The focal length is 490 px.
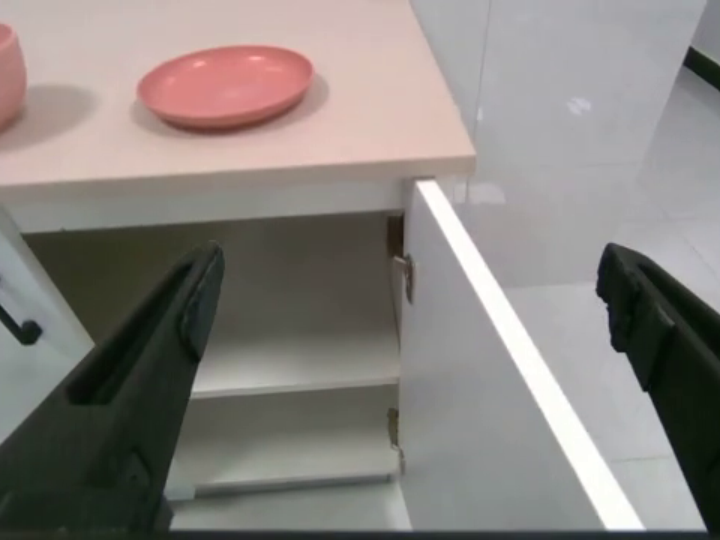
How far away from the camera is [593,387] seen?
1034 mm

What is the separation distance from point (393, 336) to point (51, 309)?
412 mm

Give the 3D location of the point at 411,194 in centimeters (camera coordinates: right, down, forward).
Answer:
(4.3, -6.3, 40.7)

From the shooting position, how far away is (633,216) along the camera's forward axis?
1391 millimetres

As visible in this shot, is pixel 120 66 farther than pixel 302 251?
No

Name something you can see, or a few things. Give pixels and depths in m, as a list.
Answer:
- open cabinet (278, 360): 0.685 m

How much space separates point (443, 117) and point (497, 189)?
2.442ft

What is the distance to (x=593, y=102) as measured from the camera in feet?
3.220

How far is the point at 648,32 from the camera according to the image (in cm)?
88.6

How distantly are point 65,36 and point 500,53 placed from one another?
0.701m

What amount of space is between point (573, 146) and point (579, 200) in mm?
161

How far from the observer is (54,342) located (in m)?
0.534

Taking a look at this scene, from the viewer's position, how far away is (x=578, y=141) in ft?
3.430

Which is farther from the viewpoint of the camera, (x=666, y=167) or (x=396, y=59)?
(x=666, y=167)

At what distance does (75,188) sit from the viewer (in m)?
0.392

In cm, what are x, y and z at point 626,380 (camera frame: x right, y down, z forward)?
(57.8, 24.0, 103.8)

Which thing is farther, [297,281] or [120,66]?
[297,281]

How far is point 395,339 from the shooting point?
0.696 metres
